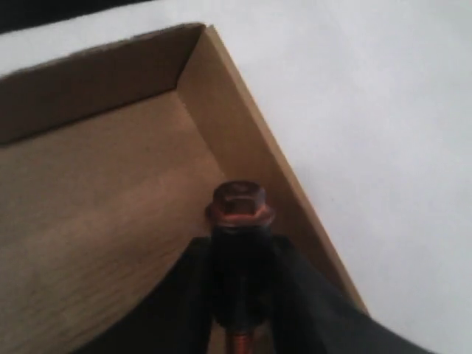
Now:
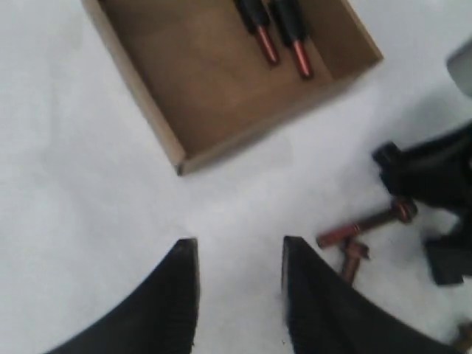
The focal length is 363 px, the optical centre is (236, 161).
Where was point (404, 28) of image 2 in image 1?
[443, 336]
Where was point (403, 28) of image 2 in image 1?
[441, 336]
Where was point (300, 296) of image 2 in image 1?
on the gripper
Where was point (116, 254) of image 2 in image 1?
out of view
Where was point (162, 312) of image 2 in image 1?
on the gripper
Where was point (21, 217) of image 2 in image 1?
out of view
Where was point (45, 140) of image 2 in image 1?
out of view
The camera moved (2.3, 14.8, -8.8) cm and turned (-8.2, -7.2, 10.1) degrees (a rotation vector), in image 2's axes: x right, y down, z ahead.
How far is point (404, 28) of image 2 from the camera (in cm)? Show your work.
Match in image 1: (443, 336)
Lens distortion: small
Corrected for the turn = (443, 336) rotated by (8.2, 7.2, -10.1) degrees = (520, 245)
Disparity in y = 245 − 28 = 217 px
Pixels from centre = 245 − 161 = 84 px
Depth = (focal length × move down − pixels from centre × move ahead) / disparity = (363 × 14.8 − 84 × (-8.8)) / 217 = (5372.4 − (-739.2)) / 217 = 6111.6 / 217 = 28.2 cm
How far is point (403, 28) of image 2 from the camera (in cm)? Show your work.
Match in image 1: (441, 336)
Lens distortion: small
Corrected for the turn = (441, 336) rotated by (8.2, 7.2, -10.1) degrees = (518, 245)
Disparity in y = 245 − 28 = 217 px
Pixels from centre = 245 − 161 = 84 px
Depth = (focal length × move down − pixels from centre × move ahead) / disparity = (363 × 14.8 − 84 × (-8.8)) / 217 = (5372.4 − (-739.2)) / 217 = 6111.6 / 217 = 28.2 cm
